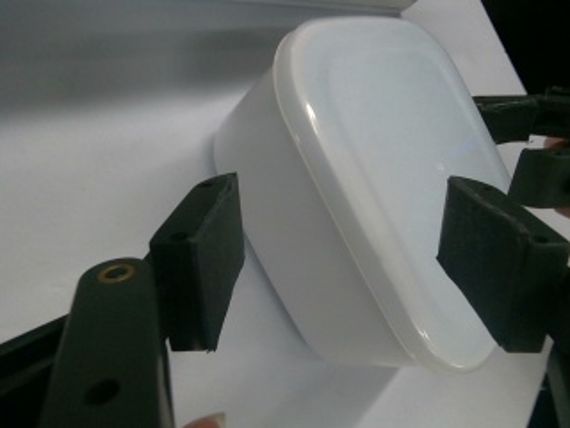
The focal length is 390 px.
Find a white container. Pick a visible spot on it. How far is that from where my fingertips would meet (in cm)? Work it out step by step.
Where the fingertips would meet: pixel (334, 197), depth ≈ 10.8 cm
White container: pixel (346, 138), depth ≈ 11.3 cm
Ahead = object depth - fingertip depth = 11.3 - 10.8 = 0.5 cm
Right of the fingertips ≈ 0.4 cm
Down from the fingertips ≈ -1.8 cm
Total distance = √(ahead² + right² + down²) = √(0.5² + 0.4² + (-1.8)²) = 1.9 cm
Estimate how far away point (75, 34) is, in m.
0.134
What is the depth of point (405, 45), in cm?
15.6
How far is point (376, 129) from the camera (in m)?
0.125
